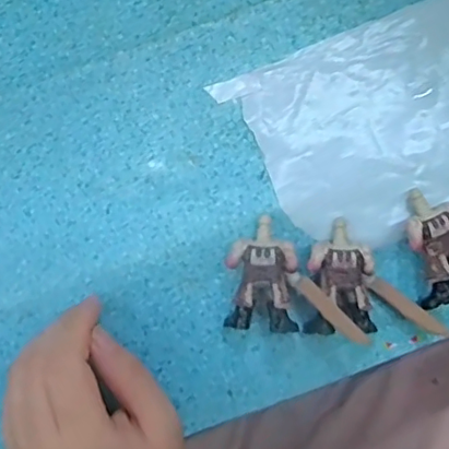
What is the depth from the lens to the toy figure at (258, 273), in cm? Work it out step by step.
Edge pixels: (270, 217), (270, 329)
Real size across the line of sight ≈ 6.0 cm
Size in pixels = 329 - 217 = 112 px
Focal length ≈ 610 px
Depth = focal length · real size / size in pixels = 610 · 6.0 / 112 = 32.7 cm
